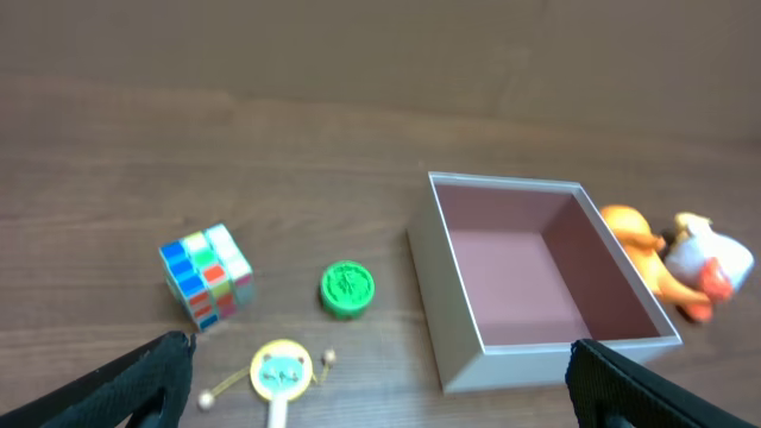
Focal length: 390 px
Q: Scanning the image left to right, which of the colour cube @ (209, 274) or the green disc would the arm reach last?
A: The green disc
Q: If the green disc and the colour cube @ (209, 274) exchange spots in this image, where does the green disc sit relative to the colour cube @ (209, 274), right or left?
A: Left
